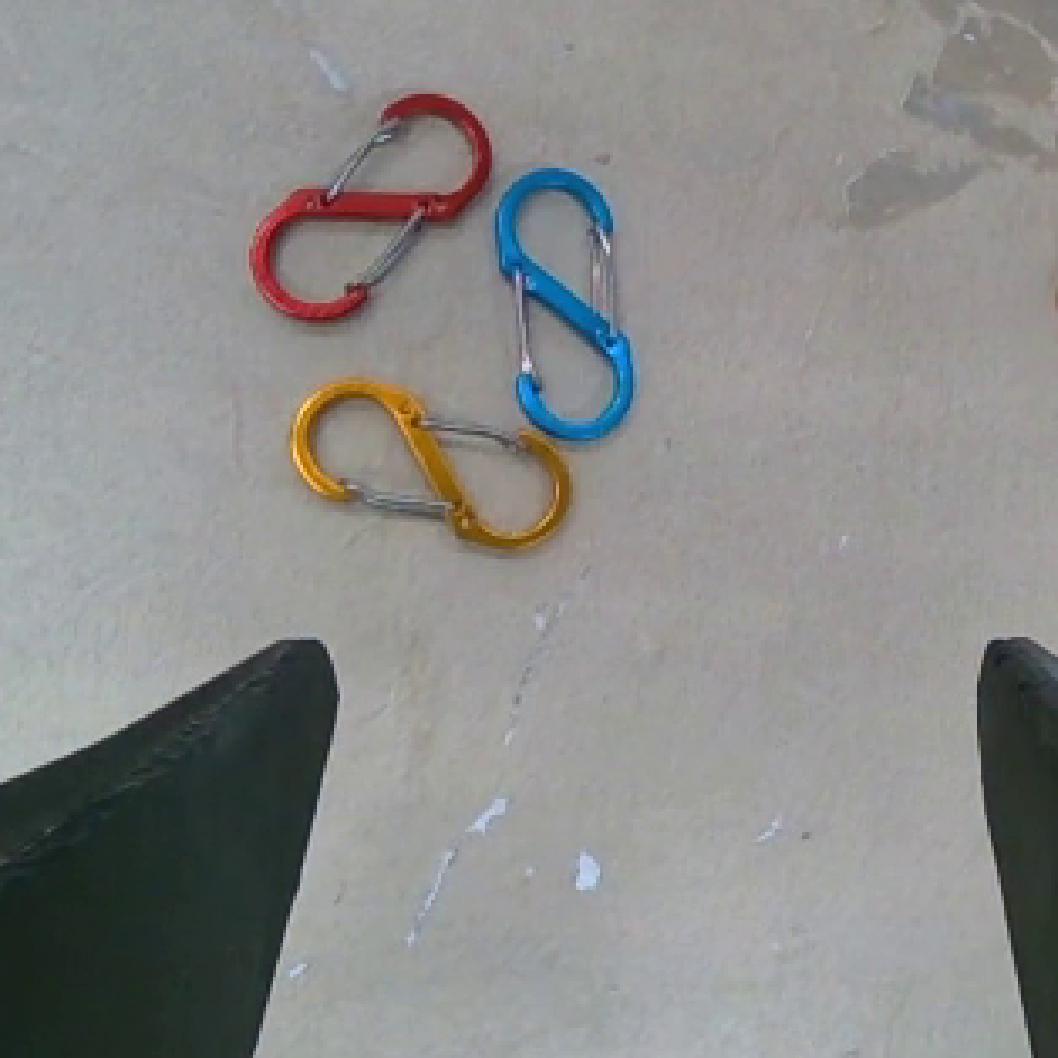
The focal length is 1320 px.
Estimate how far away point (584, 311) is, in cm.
24.8
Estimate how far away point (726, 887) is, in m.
0.255
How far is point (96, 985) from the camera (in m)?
0.091
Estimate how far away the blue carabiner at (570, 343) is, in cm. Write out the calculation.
Actual size ≈ 5.2 cm
Edges: (547, 168), (583, 439)
Apparent size = √((583 - 547)² + (439 - 168)²) = 273 px
Distance from the camera = focal length × actual size / apparent size = 1320 × 5.2 / 273 = 25.1 cm
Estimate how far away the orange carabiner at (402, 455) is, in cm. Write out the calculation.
Actual size ≈ 5.2 cm
Edges: (294, 421), (567, 508)
Apparent size = √((567 - 294)² + (508 - 421)²) = 287 px
Distance from the camera = focal length × actual size / apparent size = 1320 × 5.2 / 287 = 23.9 cm
